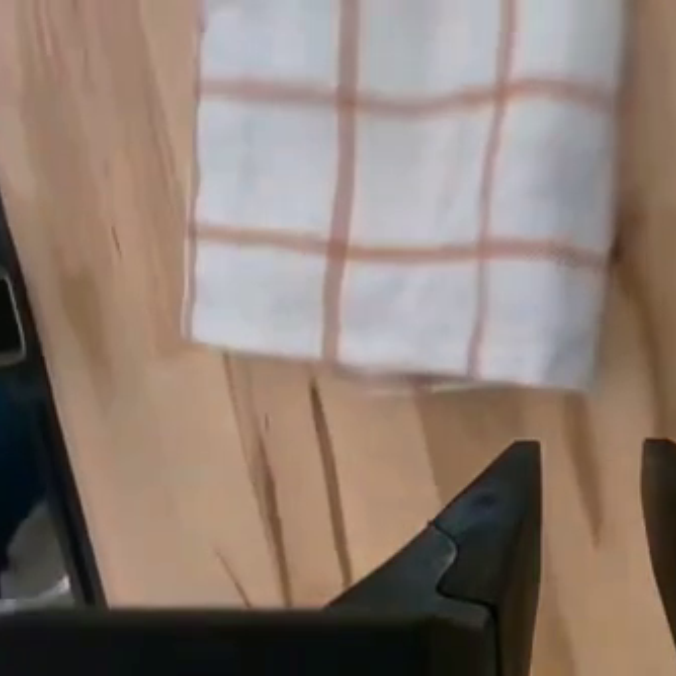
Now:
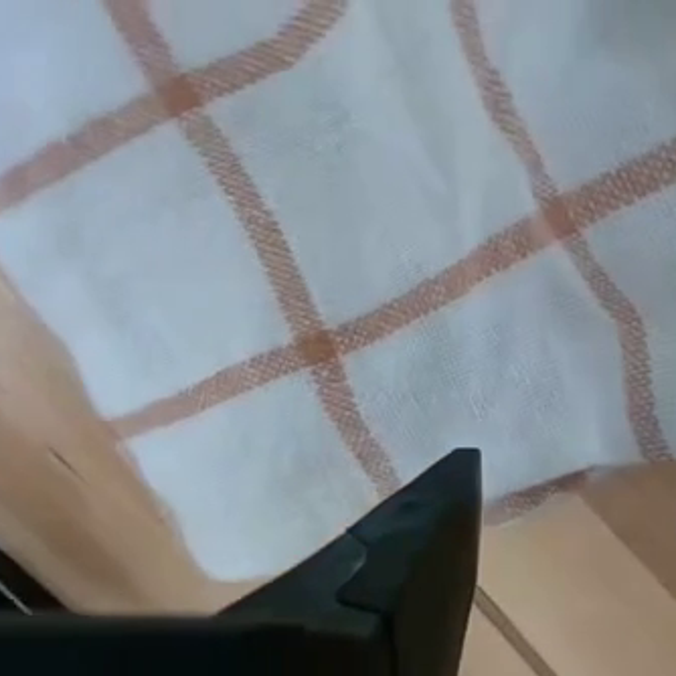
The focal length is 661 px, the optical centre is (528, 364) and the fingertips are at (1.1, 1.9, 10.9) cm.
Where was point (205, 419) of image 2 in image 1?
[257, 252]
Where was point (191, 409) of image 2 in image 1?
[254, 242]
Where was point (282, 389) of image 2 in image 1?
[309, 260]
